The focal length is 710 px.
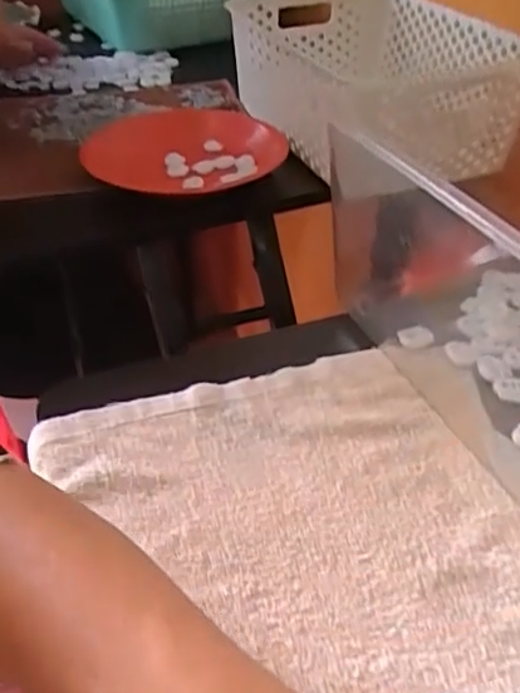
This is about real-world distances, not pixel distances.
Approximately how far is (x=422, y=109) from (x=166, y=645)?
48.8 centimetres

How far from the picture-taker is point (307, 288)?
3.501ft

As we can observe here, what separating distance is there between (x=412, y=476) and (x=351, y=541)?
59 millimetres

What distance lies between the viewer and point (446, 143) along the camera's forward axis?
0.645m

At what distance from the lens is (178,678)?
0.213 m

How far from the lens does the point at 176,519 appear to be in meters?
0.364

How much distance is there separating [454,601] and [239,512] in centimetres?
11.3

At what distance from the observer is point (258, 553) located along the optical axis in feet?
1.150

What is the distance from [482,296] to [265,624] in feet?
1.001

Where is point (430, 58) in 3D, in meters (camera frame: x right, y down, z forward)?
(0.193, -0.328, 0.835)

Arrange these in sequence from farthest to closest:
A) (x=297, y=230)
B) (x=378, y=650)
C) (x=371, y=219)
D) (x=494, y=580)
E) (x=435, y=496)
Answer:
(x=297, y=230) → (x=371, y=219) → (x=435, y=496) → (x=494, y=580) → (x=378, y=650)

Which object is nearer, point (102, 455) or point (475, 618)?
point (475, 618)

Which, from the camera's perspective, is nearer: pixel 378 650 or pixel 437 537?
pixel 378 650

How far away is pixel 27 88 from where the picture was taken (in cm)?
93.1

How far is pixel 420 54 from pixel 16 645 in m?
0.794

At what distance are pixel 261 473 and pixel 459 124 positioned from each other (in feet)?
1.295

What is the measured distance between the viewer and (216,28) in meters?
1.125

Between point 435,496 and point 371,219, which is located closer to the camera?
point 435,496

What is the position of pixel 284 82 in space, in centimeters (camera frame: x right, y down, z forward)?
(2.9, -32.7, 89.2)

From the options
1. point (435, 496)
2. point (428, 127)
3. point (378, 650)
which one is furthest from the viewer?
point (428, 127)

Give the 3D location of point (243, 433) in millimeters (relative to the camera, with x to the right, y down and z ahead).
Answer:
(-10, 52, 417)

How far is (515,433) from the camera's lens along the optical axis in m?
0.414

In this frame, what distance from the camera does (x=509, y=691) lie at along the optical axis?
0.988ft
